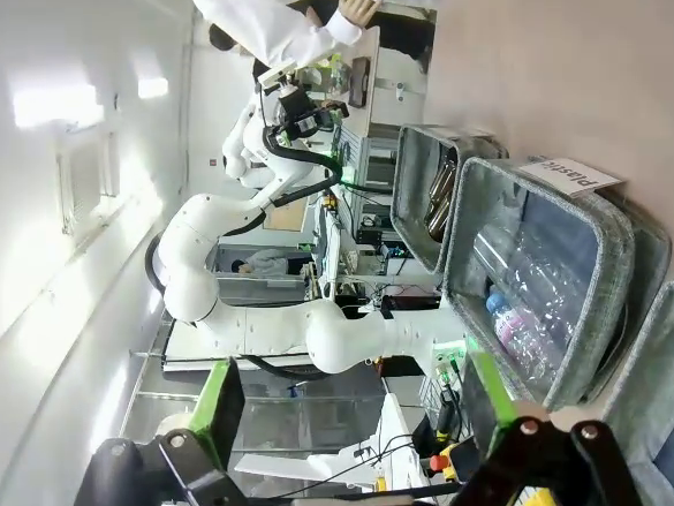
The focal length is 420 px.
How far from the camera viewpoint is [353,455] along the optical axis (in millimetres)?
1211

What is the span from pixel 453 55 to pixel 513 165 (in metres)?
0.447

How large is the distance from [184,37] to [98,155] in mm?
2680

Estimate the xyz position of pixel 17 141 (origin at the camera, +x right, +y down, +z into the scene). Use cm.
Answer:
(-165.9, -58.2, 166.3)

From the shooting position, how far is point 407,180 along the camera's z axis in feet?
2.848

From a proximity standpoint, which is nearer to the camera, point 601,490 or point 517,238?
point 601,490

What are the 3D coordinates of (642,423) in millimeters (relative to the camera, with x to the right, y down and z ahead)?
(287, 161, 295)

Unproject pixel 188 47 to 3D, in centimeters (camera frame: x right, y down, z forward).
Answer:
(-186.2, -256.3, 456.8)

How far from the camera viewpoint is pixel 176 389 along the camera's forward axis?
3.389 m

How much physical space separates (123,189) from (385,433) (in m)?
3.005

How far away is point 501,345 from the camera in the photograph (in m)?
0.496

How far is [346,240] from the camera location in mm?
2503

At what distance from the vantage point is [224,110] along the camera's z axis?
491.3cm

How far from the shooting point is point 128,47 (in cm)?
295.1

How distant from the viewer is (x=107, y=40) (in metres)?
2.537

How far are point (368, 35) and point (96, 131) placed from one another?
2.017 meters

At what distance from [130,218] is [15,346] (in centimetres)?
187.3

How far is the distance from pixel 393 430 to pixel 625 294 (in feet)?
3.046

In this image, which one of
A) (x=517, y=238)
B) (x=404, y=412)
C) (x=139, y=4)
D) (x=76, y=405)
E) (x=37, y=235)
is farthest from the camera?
(x=139, y=4)

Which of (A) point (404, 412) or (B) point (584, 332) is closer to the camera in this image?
(B) point (584, 332)

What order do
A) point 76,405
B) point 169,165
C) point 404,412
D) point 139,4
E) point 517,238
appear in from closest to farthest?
point 517,238 → point 404,412 → point 76,405 → point 139,4 → point 169,165

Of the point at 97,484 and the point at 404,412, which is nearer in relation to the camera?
the point at 97,484

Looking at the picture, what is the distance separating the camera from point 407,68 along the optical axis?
6.674 ft
